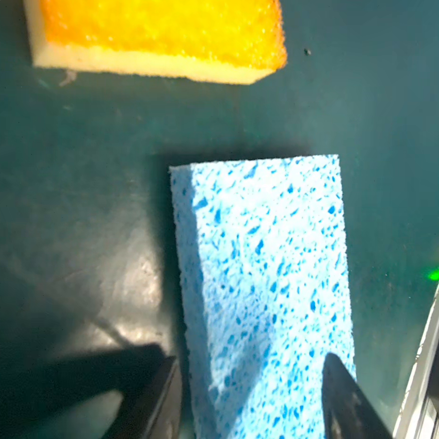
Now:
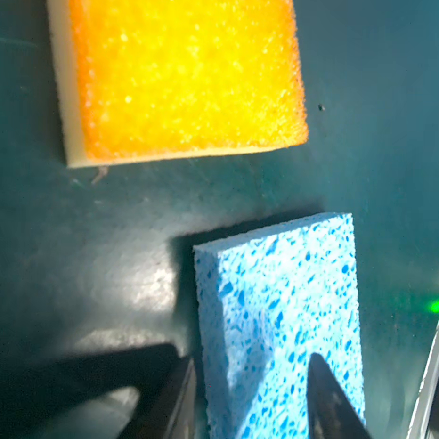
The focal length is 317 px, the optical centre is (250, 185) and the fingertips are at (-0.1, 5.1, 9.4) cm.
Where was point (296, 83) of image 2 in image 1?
[273, 4]
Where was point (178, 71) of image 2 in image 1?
out of view
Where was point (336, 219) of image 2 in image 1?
[321, 157]
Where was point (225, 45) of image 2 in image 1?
out of view
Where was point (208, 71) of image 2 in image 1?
out of view
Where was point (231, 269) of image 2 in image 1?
[205, 183]
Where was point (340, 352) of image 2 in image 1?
[326, 292]
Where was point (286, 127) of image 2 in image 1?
[263, 47]
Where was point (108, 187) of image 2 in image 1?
[77, 93]
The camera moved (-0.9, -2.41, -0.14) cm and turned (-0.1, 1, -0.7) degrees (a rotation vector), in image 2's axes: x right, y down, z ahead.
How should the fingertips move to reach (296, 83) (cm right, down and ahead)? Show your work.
Match in image 1: (273, 4)
Lens distortion: small
With the camera's turn undone = (273, 4) rotated by (0.1, -1, 0.7) degrees = (270, 4)
Parallax in y = 4 - 83 = -79 px
Pixels from centre = 4 - 185 = -181 px
Depth = (focal length * move down - pixels from centre * move ahead) / parallax = (317 * (-2.41) - (-181) * (-0.14)) / (-79) = (-763.97 - 25.34) / (-79) = -789.31 / (-79) = 10.0 cm
Right of the camera ~ 1.5 cm
Down from the camera ~ -3.0 cm
From the fingertips = (right, down, depth) - fingertips = (1.5, -3.0, 10.0) - (-0.1, 5.1, 9.4) = (1.6, -8.1, 0.6) cm
Would the fingertips close on that exact spot? no
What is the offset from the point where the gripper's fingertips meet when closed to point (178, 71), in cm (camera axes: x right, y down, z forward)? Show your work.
Match in image 1: out of view, so can't triangulate
Depth by eye ~ 7.7 cm
Right of the camera ~ -1.8 cm
Down from the camera ~ -2.6 cm
From the fingertips = (right, down, depth) - fingertips = (-1.8, -2.6, 7.7) - (-0.1, 5.1, 9.4) = (-1.7, -7.7, -1.7) cm
Would the fingertips close on that exact spot? no
